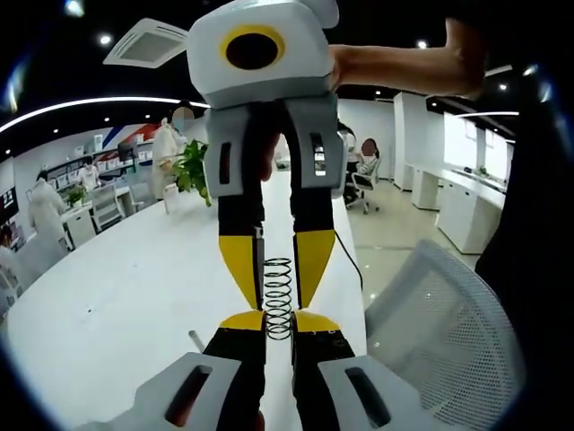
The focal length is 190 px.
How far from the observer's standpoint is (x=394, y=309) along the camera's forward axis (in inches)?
9.67

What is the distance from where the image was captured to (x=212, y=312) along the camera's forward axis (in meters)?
0.313

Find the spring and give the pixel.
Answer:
(279,292)

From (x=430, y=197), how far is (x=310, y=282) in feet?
12.590

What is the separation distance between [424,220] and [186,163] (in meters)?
3.300

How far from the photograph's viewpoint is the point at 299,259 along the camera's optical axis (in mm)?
99

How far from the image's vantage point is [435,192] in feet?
8.710

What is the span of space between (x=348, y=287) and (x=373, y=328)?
0.106m

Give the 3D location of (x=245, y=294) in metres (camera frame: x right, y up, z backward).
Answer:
(-0.022, -0.041, -0.104)

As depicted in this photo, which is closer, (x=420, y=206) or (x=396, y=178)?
(x=420, y=206)

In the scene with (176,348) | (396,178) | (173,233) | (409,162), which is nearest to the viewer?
(176,348)

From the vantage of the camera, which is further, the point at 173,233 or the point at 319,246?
the point at 173,233

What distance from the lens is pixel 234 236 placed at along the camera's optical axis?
102 millimetres

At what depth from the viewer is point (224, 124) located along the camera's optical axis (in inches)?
4.08

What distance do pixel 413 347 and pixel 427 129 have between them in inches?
202.93

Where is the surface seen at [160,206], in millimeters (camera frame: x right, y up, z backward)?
(-789, 118, -1039)

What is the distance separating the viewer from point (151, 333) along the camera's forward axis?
0.244 metres

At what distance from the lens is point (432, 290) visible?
0.620ft
